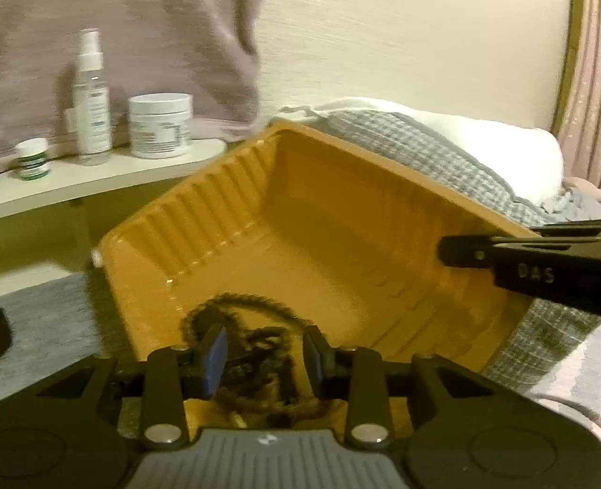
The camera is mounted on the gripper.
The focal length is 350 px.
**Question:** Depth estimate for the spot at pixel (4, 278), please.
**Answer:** 10.6 in

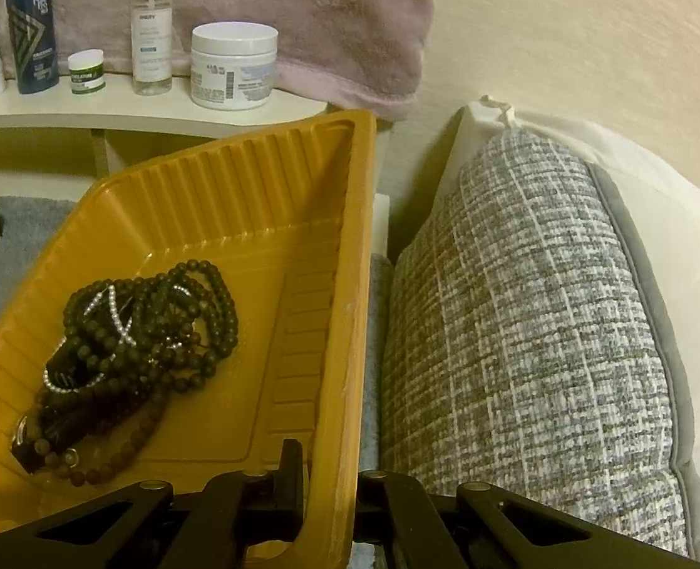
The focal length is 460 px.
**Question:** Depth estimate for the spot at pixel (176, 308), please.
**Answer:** 9.7 in

